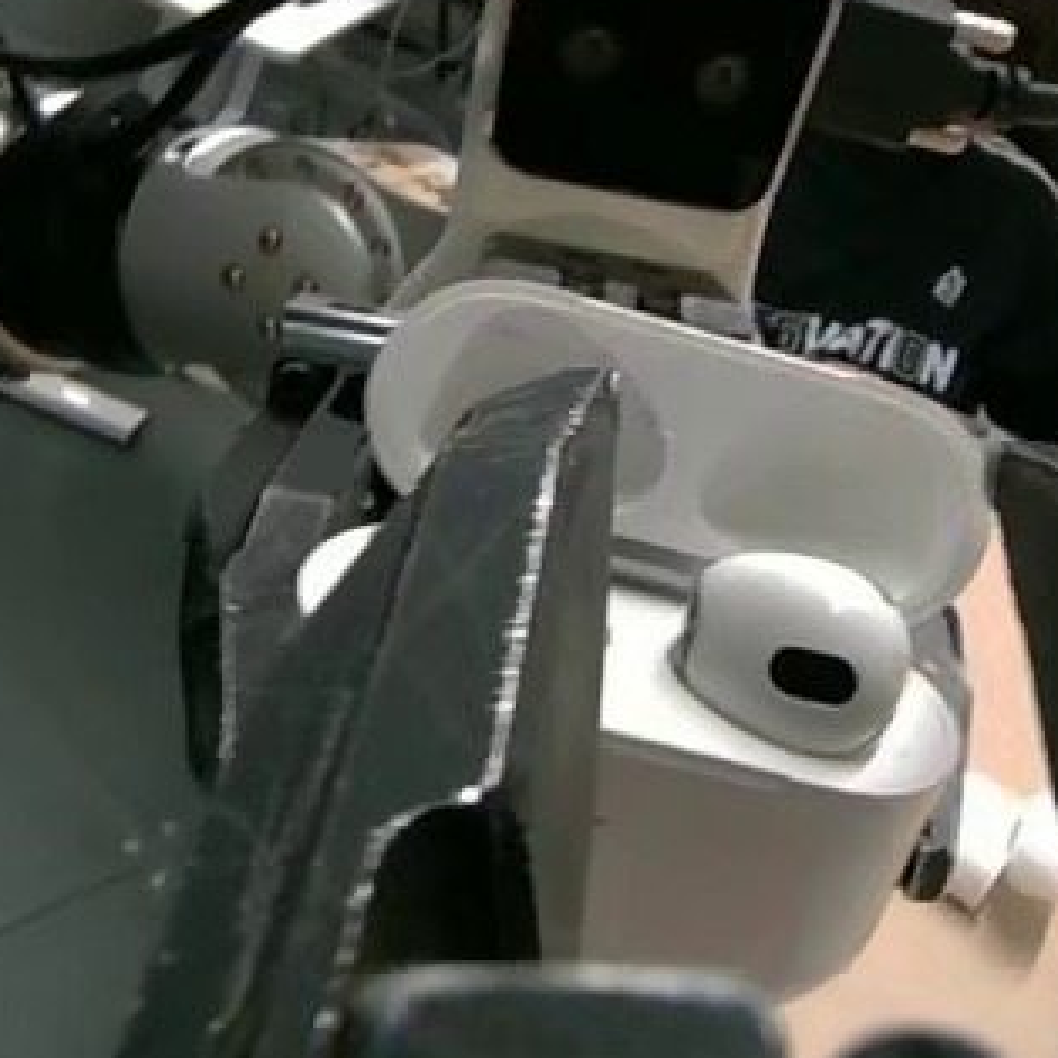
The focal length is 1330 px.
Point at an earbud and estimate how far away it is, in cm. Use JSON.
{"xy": [793, 648], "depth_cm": 10.9}
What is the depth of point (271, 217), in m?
0.264
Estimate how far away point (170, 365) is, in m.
0.289
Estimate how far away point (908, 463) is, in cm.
14.4
